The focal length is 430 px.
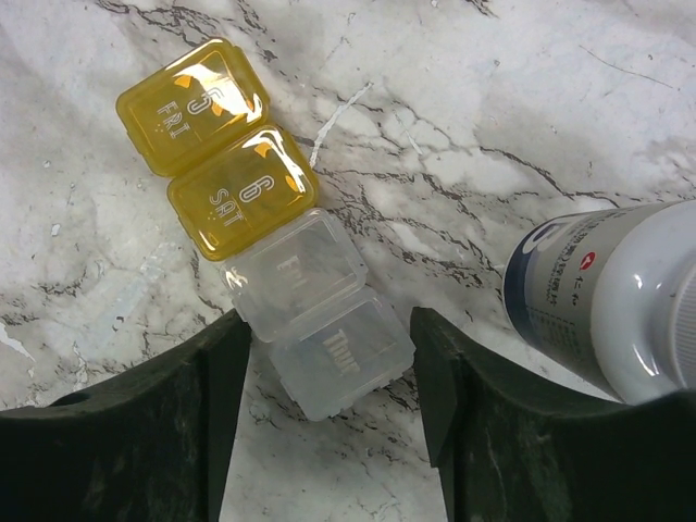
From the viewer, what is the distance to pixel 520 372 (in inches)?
3.50

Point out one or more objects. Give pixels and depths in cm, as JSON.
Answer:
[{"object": "white bottle", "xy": [609, 305], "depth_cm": 8.7}]

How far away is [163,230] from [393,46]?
0.103 m

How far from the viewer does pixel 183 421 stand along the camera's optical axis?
0.279ft

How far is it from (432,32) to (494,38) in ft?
0.071

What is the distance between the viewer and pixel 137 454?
0.217 ft

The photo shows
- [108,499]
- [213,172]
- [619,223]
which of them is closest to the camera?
[108,499]

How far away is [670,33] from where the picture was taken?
14.5 centimetres

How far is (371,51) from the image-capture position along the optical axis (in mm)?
148

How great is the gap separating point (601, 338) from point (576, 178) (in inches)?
3.14

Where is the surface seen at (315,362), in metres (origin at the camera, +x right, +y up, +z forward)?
(-0.010, -0.030, 0.128)

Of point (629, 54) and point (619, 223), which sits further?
point (629, 54)

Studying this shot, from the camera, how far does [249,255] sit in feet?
0.420

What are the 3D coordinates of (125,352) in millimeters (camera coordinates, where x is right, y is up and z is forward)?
(-82, -33, 155)

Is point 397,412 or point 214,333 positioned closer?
point 214,333

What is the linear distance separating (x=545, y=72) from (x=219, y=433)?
15.4 centimetres

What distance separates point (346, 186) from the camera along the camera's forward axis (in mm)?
150

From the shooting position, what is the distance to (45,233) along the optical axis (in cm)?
15.3
